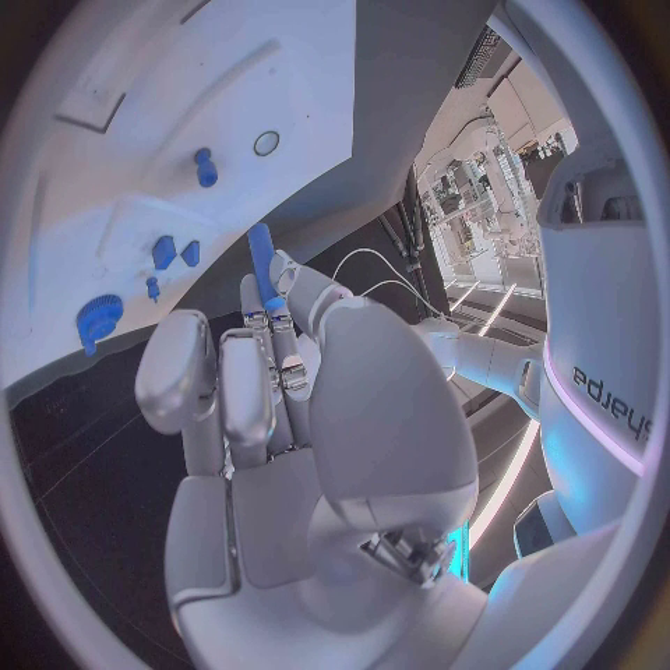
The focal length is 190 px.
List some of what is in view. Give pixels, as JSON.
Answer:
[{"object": "slim blue peg", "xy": [263, 260]}]

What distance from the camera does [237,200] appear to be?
16.2cm

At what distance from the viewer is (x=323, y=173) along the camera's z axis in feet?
0.691

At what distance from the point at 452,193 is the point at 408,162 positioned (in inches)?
133.25

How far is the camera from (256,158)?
12.6 centimetres

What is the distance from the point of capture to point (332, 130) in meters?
0.144

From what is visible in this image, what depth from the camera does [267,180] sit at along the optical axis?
163 mm

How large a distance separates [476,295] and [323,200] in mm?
4810

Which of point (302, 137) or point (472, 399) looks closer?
point (302, 137)

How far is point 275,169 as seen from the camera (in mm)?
154

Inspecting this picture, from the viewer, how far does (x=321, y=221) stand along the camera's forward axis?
1.218 ft

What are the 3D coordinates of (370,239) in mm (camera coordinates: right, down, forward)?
(152, -271, 630)

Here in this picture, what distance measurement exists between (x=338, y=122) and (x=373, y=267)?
54.1cm

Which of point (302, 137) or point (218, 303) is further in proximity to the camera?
point (218, 303)

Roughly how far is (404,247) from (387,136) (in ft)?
1.577

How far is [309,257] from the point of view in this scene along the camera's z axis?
1.998 feet

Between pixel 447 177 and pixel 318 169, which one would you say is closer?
pixel 318 169

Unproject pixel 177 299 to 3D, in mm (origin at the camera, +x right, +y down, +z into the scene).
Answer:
(-255, -48, 259)
